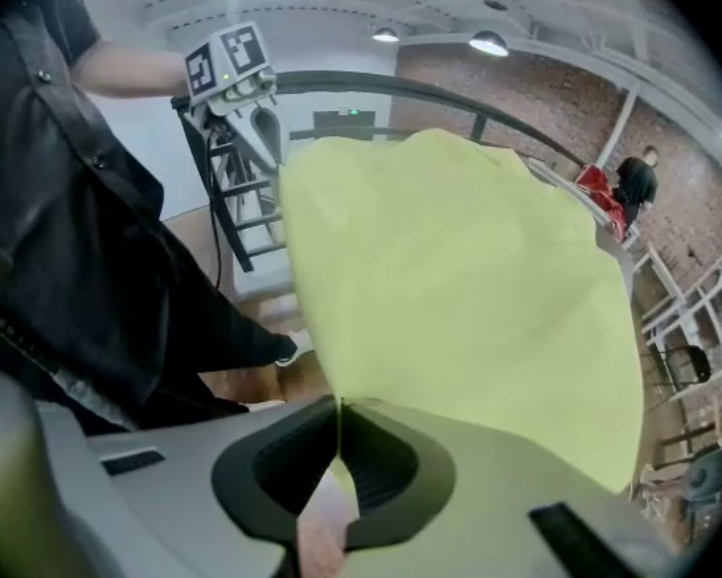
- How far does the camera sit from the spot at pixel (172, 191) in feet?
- 5.8 feet
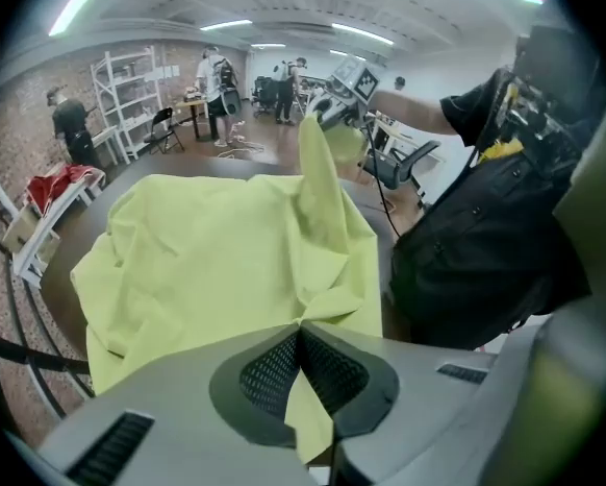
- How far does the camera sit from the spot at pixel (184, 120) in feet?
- 9.7 feet
